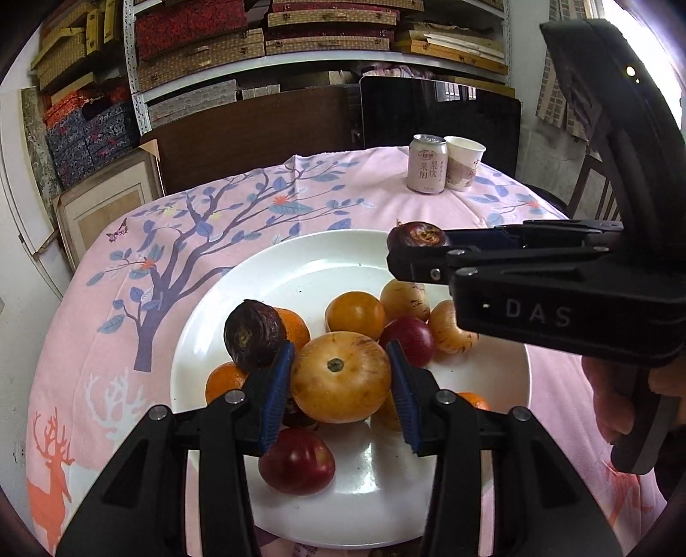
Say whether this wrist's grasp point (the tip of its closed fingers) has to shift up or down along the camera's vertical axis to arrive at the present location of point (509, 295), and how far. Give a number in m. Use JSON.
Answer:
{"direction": "up", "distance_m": 0.031}

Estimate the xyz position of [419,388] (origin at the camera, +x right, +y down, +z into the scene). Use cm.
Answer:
(2.7, 3.6, 8.3)

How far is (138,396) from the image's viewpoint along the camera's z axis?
16.3cm

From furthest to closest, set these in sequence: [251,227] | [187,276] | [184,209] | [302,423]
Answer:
[184,209]
[251,227]
[187,276]
[302,423]

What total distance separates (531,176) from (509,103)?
1.554ft

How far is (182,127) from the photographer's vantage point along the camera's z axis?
30.86 inches

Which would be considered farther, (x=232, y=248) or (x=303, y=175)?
(x=303, y=175)

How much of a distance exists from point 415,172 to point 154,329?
414 millimetres

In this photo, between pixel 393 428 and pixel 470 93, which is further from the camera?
pixel 470 93

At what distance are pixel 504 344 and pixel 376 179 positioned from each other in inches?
13.80

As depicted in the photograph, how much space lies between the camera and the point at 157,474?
4.0cm

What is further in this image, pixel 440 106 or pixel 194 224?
pixel 440 106

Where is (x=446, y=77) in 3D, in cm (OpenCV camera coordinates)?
(53.2, -101.7, 93.3)

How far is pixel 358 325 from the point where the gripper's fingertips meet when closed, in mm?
33

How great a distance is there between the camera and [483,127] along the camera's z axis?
1.020 metres

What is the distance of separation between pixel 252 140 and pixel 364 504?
112.4cm

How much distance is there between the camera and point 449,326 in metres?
0.168

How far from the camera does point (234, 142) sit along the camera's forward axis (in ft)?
2.926

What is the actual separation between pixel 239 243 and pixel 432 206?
0.276 meters

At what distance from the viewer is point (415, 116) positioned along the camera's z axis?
93.8cm

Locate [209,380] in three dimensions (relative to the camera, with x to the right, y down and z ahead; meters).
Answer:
(-0.079, 0.060, 0.139)

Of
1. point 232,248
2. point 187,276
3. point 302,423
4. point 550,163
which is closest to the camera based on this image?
point 302,423

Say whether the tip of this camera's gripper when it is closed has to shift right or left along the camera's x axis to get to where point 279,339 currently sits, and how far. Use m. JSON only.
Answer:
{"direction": "left", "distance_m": 0.032}

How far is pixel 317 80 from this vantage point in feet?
2.937

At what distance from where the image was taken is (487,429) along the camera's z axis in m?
0.062

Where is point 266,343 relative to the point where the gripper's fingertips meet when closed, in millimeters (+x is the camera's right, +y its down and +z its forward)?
(-38, -2, 2)

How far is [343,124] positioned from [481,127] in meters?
0.706
